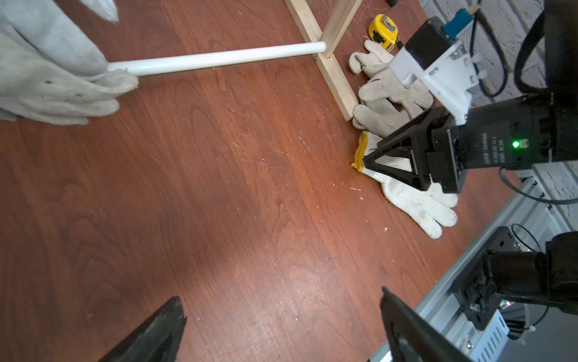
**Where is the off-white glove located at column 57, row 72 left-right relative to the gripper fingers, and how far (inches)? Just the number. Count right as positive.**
-6.5

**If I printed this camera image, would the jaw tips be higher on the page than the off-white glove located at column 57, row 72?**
no

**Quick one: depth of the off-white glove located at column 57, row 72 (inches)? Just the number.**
5.8

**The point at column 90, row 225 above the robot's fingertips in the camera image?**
yes

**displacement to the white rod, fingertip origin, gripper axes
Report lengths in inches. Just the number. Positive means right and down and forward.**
[-5.8, -3.8, 7.3]

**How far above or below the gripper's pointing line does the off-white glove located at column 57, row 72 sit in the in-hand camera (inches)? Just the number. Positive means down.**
-3.6

